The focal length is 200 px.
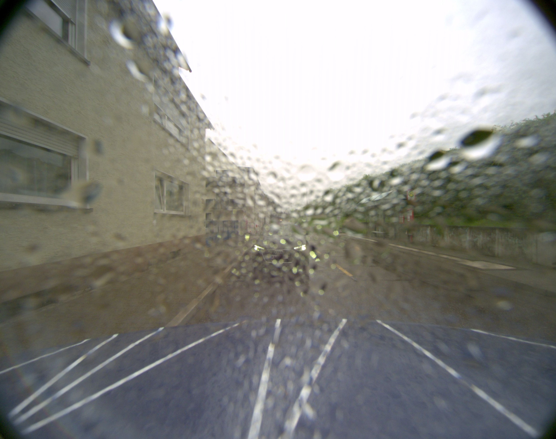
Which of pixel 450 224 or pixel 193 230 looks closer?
pixel 193 230

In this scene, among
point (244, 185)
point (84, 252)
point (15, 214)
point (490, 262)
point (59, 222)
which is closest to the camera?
point (15, 214)

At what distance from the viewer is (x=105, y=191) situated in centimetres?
426

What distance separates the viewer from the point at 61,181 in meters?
3.99

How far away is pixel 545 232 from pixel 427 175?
21.9ft

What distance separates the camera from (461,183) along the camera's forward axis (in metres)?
10.0

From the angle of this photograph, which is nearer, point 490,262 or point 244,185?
point 490,262

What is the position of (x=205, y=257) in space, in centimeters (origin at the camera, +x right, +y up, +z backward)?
(-313, -152, -826)

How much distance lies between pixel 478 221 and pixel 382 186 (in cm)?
864

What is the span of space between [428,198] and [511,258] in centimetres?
724

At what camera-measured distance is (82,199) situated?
375cm

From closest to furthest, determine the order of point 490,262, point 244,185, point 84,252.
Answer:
1. point 84,252
2. point 490,262
3. point 244,185

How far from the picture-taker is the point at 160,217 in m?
6.63

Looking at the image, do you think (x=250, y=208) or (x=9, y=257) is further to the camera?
(x=250, y=208)

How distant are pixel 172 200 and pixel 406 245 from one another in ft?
39.7

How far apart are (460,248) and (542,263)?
8.36 ft

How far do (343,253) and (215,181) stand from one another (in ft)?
66.4

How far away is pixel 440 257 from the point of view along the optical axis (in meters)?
7.79

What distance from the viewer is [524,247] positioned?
5.97m

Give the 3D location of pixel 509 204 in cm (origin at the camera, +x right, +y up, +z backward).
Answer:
(986, 72, -835)

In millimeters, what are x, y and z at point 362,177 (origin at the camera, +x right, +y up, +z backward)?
(8788, 4614, -20560)

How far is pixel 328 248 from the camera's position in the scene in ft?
36.6

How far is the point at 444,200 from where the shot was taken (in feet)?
37.1
